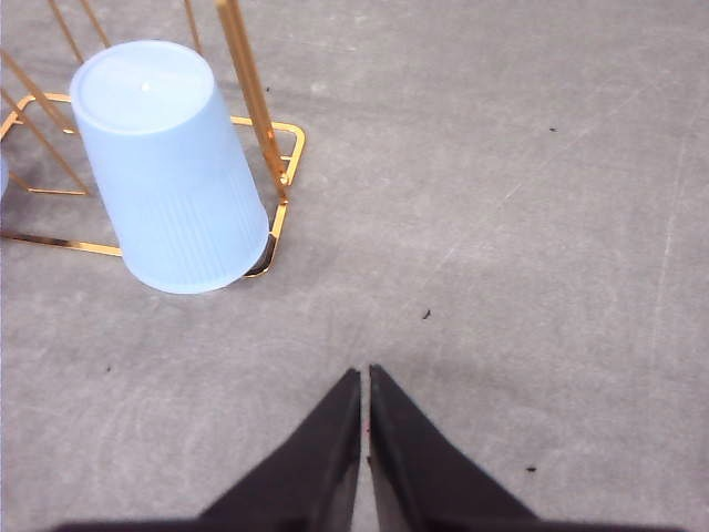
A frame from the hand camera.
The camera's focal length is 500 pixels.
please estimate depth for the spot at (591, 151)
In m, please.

0.371m.

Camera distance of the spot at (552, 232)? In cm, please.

34.0cm.

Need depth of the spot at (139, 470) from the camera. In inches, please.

10.7in.

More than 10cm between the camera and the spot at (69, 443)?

Yes.

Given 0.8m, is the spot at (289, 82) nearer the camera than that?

Yes.

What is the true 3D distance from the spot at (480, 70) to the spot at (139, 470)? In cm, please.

37.2cm.

